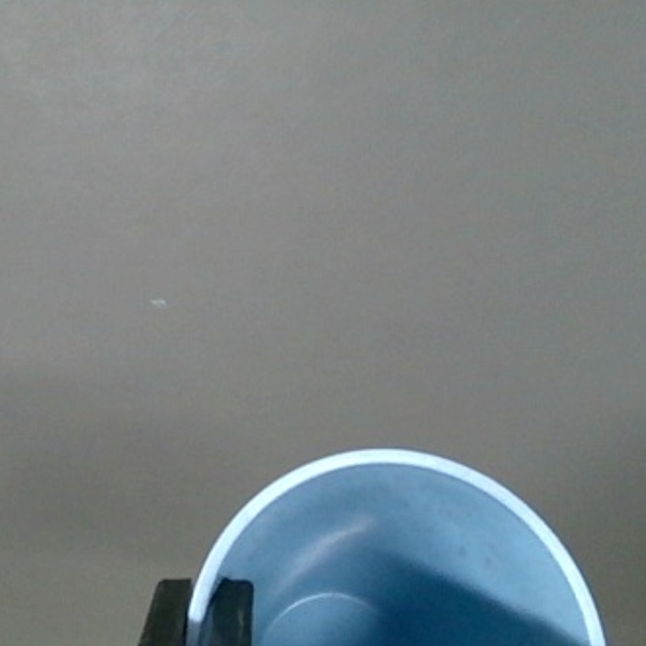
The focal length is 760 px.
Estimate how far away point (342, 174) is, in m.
0.46
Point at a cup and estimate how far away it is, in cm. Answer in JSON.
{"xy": [404, 619], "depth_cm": 21.0}
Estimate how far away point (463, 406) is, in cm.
47.0
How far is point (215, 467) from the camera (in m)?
0.52
